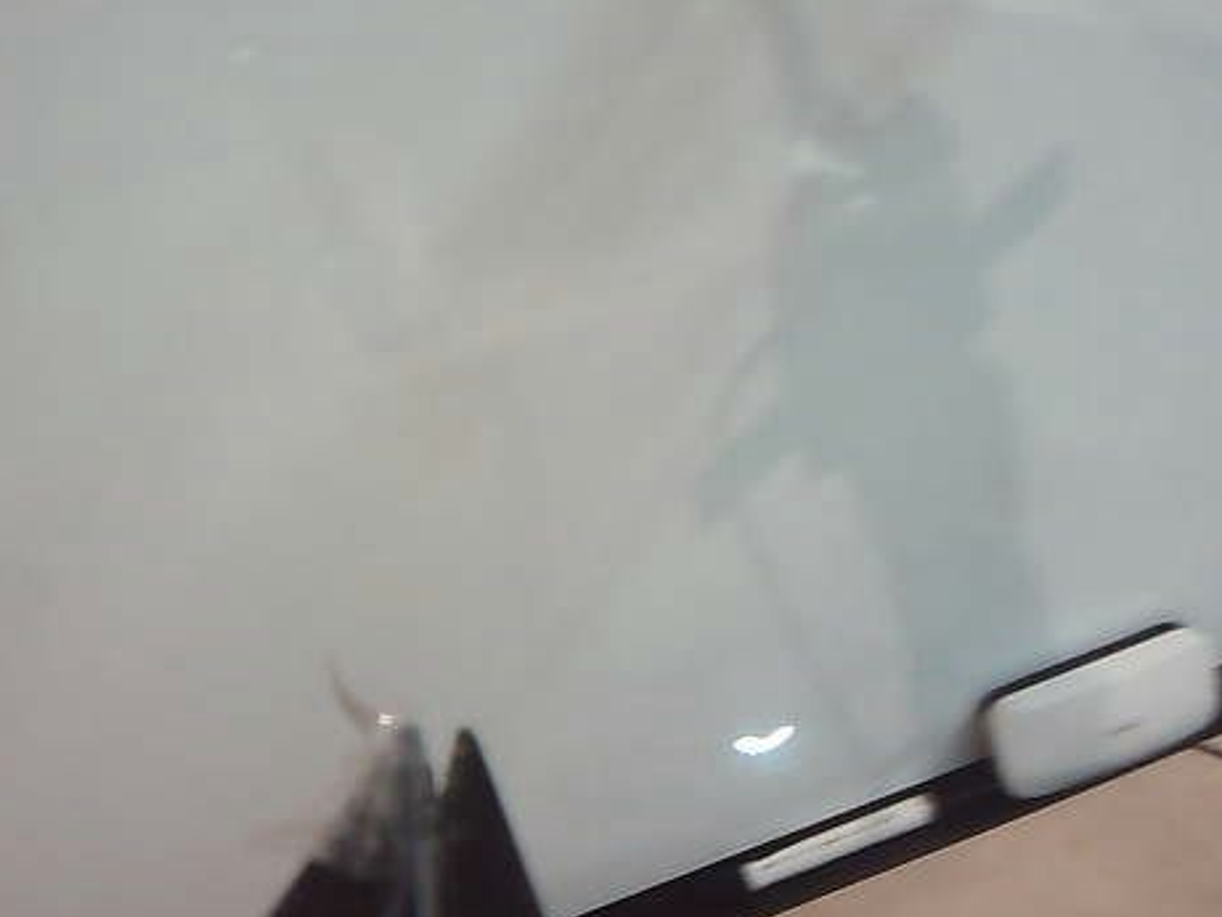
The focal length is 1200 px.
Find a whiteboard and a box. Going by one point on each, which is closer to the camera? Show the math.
Whiteboard: at (210, 184), depth ≈ 50.6 cm
Box: at (1106, 711), depth ≈ 65.2 cm
Depths: 50.6 < 65.2
Closer: whiteboard
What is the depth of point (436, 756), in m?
0.61
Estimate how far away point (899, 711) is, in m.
0.66
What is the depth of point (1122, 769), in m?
0.66
